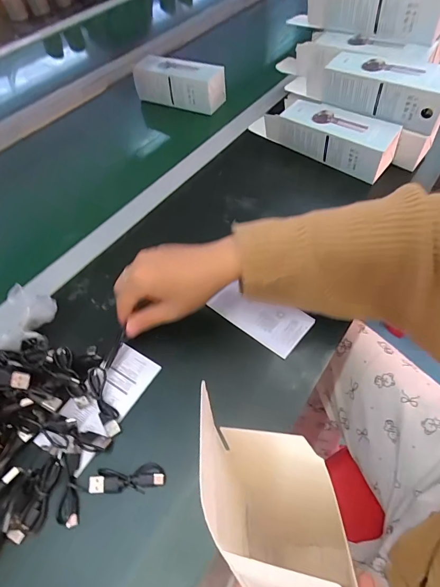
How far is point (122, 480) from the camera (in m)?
0.29
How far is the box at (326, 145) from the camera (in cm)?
53.2
